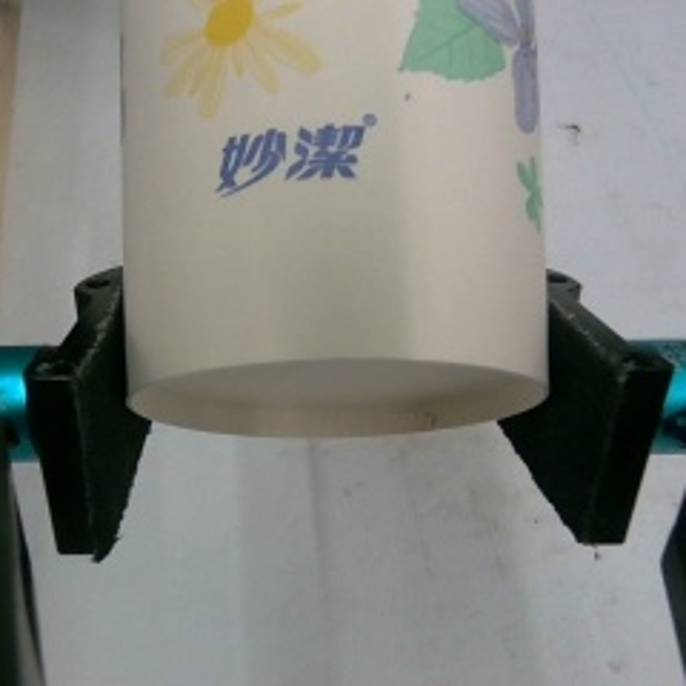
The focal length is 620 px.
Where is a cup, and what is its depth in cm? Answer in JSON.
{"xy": [330, 215], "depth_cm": 6.9}
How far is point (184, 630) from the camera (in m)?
0.190
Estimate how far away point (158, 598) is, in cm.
19.4
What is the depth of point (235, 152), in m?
0.072
